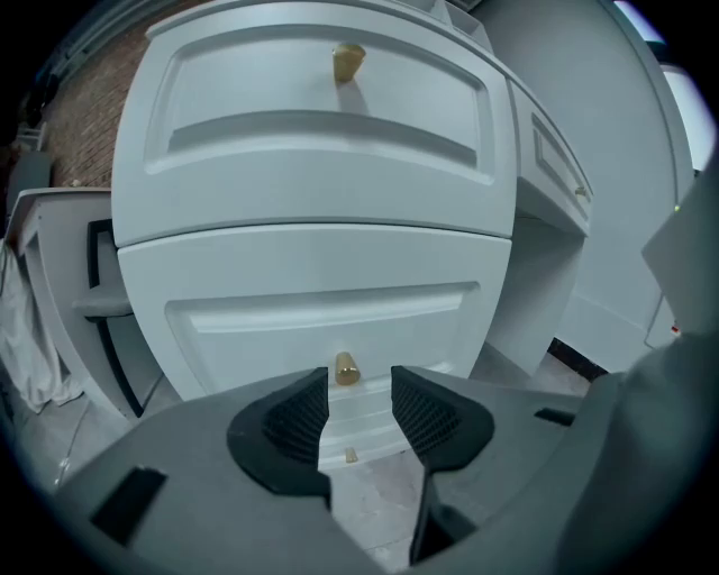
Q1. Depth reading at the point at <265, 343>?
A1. That's 12.3 cm.

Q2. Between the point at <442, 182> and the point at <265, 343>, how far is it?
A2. Roughly 19.0 cm in a straight line.

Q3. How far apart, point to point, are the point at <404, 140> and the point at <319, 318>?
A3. My estimate is 15.0 cm.

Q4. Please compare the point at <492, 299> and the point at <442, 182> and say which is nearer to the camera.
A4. The point at <442, 182> is closer.

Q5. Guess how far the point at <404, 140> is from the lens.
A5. It's roughly 10.0 cm from the lens.

